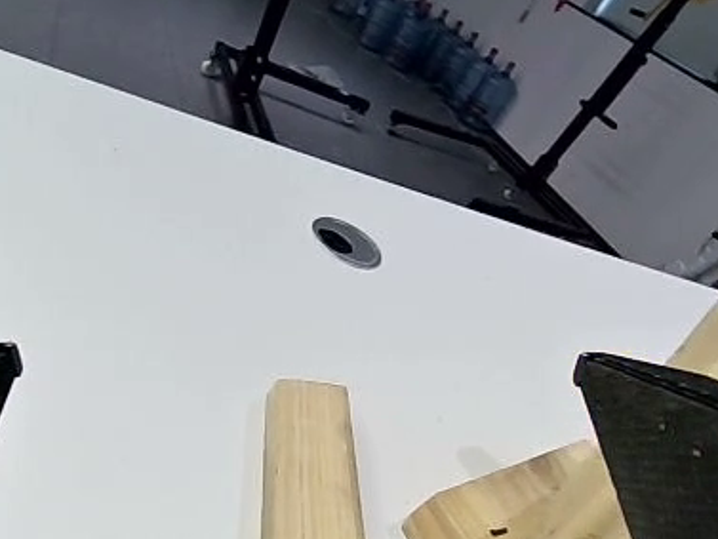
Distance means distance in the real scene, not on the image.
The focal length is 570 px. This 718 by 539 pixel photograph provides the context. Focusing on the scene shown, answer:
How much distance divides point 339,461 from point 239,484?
0.042 m

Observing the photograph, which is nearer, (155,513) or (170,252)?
(155,513)

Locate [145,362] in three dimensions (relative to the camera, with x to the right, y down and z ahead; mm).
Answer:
(-96, 42, 251)

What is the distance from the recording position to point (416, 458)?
0.287 metres

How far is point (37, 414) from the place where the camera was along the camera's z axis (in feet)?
0.676

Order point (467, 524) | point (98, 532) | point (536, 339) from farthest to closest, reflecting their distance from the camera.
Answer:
point (536, 339), point (467, 524), point (98, 532)

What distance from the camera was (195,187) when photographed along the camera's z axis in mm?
389

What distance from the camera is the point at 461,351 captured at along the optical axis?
0.392 metres

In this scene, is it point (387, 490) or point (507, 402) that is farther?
point (507, 402)

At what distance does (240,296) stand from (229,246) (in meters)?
0.046

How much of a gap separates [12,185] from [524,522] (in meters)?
0.305

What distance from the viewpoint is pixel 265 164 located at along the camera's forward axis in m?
0.468

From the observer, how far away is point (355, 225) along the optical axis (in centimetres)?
46.1

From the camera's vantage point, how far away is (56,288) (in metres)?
0.260

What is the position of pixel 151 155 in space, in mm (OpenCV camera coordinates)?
(-143, -78, 394)

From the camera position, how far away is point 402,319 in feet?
1.270

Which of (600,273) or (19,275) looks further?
(600,273)

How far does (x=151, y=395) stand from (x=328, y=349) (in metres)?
0.111

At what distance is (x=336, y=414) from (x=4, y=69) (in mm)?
333

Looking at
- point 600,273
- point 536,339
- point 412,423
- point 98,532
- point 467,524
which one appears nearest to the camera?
point 98,532

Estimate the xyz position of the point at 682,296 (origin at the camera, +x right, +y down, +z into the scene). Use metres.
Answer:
(0.383, 0.034, 0.724)

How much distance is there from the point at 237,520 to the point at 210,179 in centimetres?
25.8

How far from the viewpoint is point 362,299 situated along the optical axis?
1.254 ft
